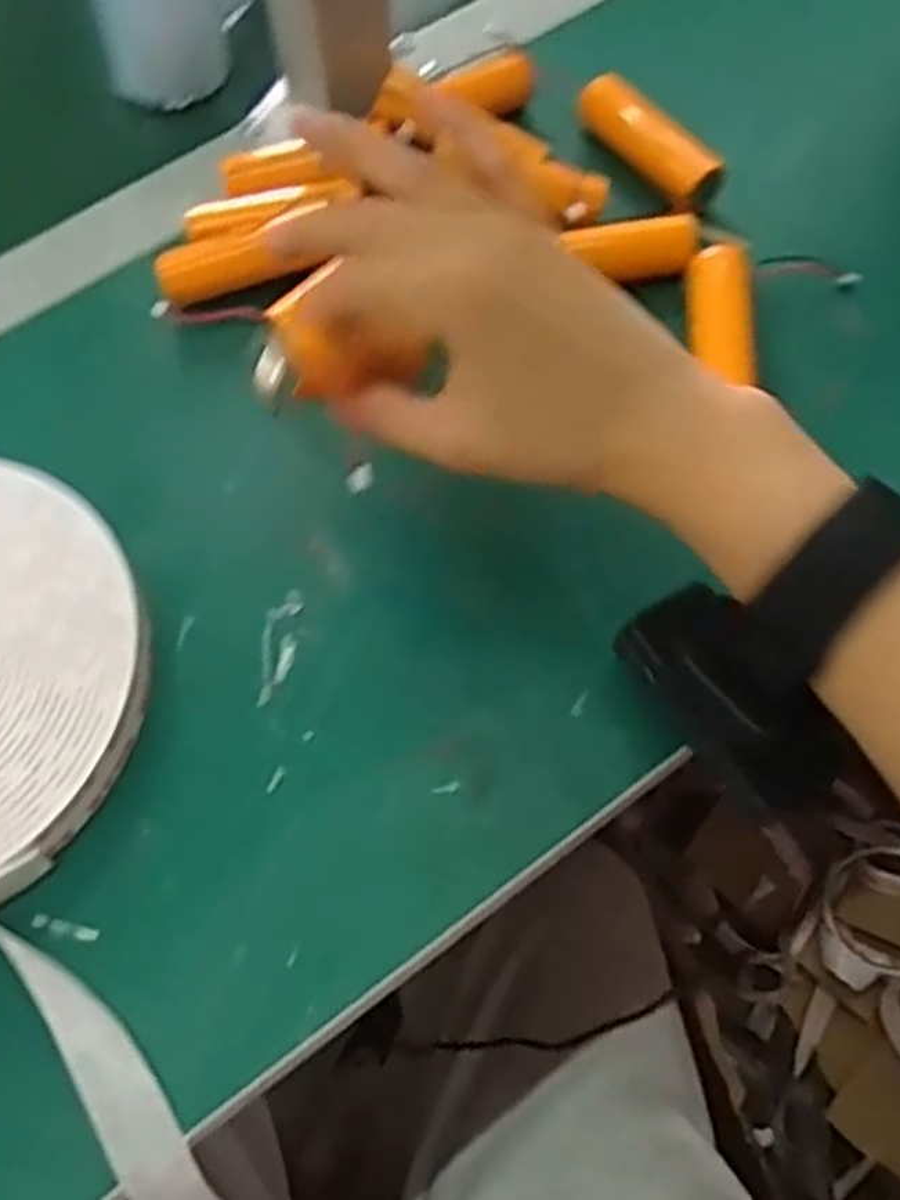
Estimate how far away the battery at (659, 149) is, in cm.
43.0
